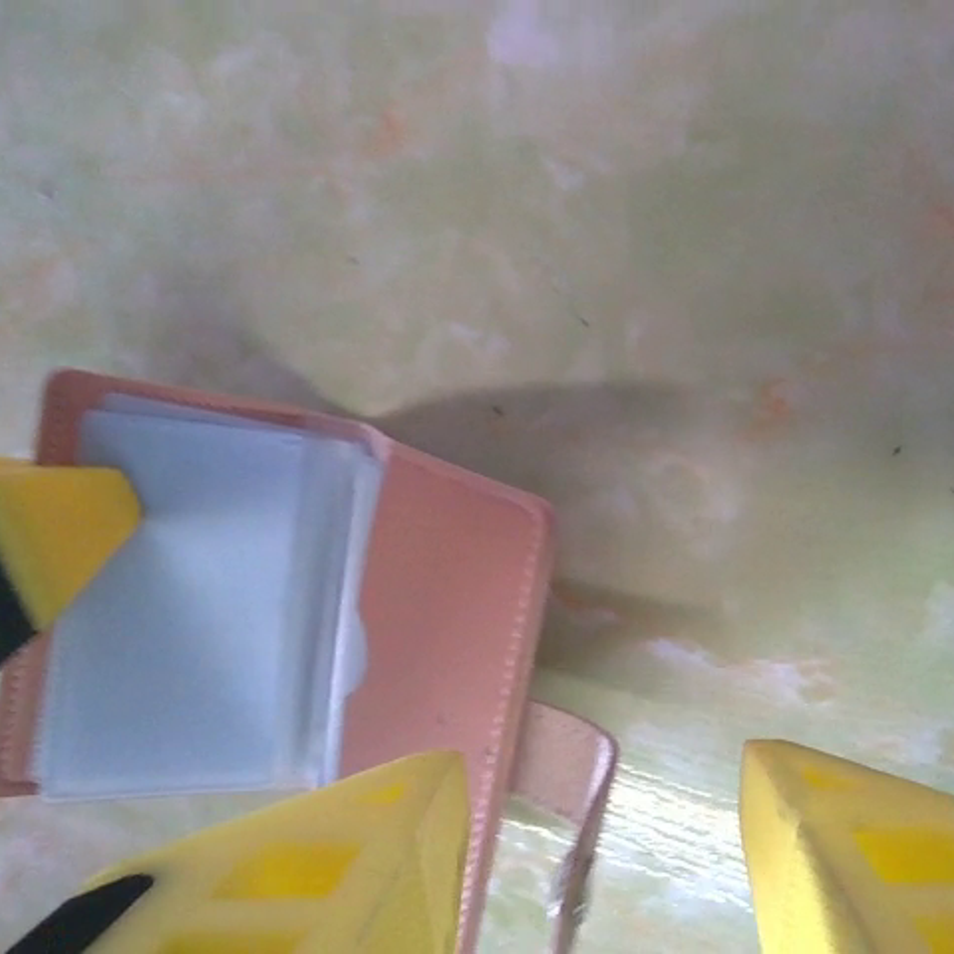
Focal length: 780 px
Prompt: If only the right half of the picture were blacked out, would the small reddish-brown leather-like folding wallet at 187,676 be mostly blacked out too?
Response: No.

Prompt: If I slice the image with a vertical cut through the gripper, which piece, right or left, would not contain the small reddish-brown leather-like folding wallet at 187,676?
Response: Right.

